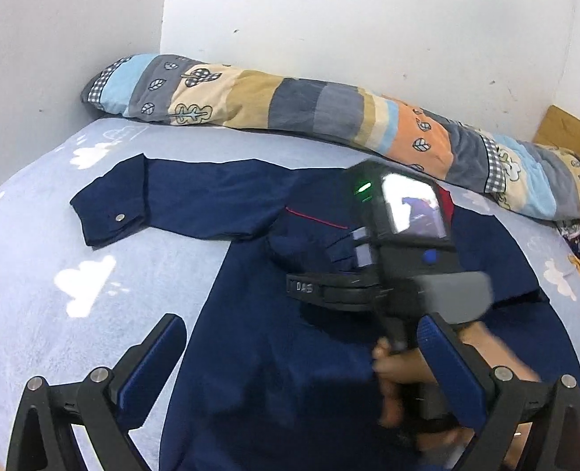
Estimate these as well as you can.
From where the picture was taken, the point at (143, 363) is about 7 centimetres away.
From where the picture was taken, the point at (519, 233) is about 49 centimetres away.
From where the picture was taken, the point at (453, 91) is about 90 centimetres away.
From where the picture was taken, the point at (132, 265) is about 29 centimetres away.
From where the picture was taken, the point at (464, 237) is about 41 centimetres away.
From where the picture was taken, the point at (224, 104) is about 60 centimetres away.
